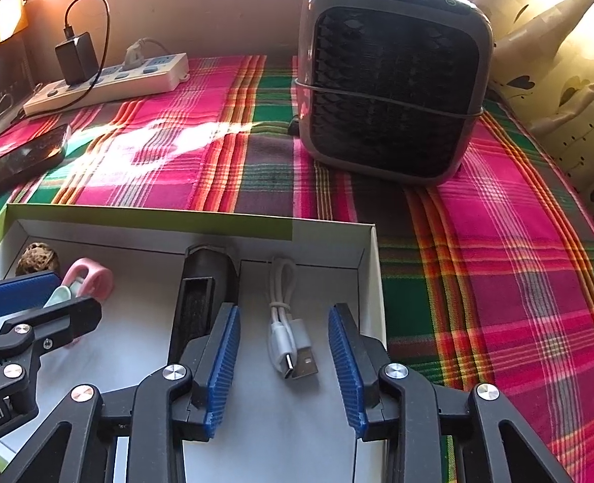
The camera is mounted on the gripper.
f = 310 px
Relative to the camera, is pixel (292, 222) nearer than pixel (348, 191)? Yes
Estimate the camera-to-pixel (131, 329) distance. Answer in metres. 0.137 metres
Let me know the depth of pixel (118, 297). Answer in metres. 0.147 metres
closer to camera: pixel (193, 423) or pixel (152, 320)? Pixel (193, 423)
